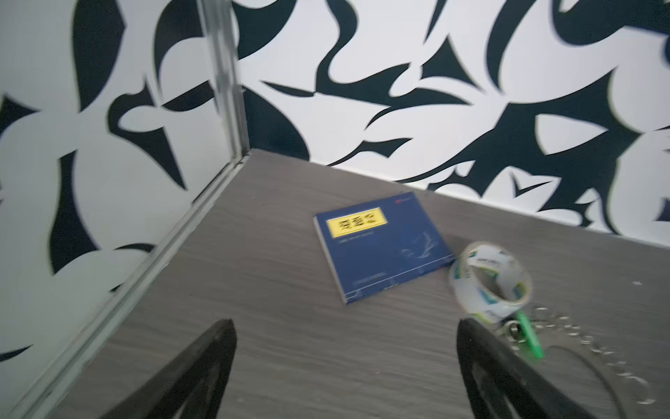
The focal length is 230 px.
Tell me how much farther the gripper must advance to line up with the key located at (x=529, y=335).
The approach depth from the fingertips to the key located at (x=529, y=335) is about 12.4 centimeters.
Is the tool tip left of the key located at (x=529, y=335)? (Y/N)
Y
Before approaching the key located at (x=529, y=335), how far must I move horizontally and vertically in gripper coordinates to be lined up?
To center the key located at (x=529, y=335) on the tool axis, the gripper moves 23.3 centimeters right and 18.2 centimeters down.
